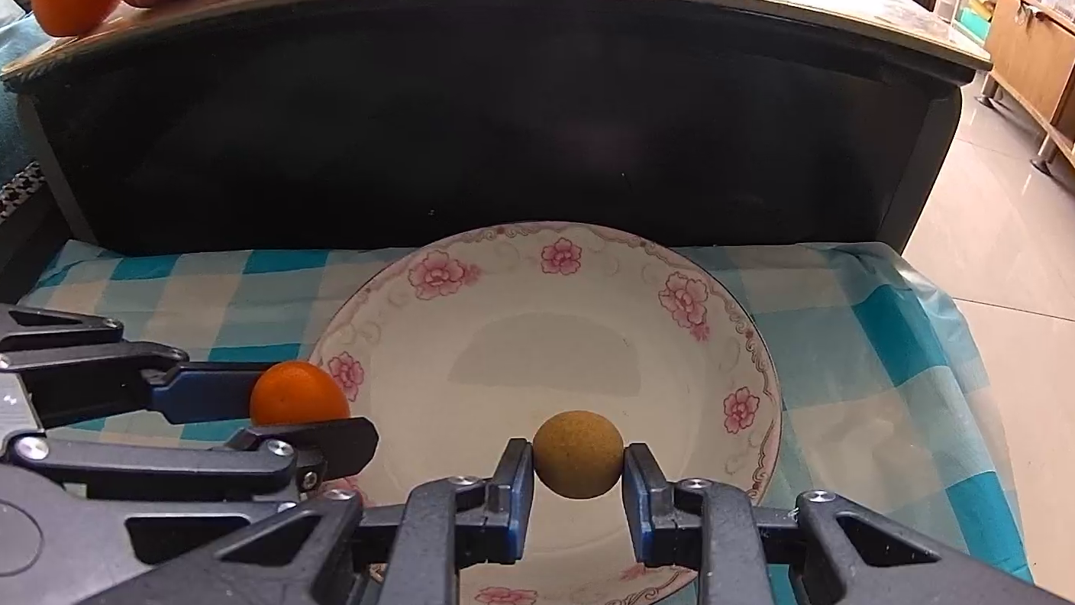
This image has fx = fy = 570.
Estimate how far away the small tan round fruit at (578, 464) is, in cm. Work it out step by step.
Actual span ≈ 2.2 cm
Endpoints: (578, 410), (578, 499)
Apparent span = 499 − 410 = 89 px
Depth = focal length × actual span ÷ apparent span = 570 × 2.2 ÷ 89 = 14.1 cm
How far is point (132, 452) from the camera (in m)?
0.086
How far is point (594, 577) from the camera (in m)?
0.163
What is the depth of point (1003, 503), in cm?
16.9
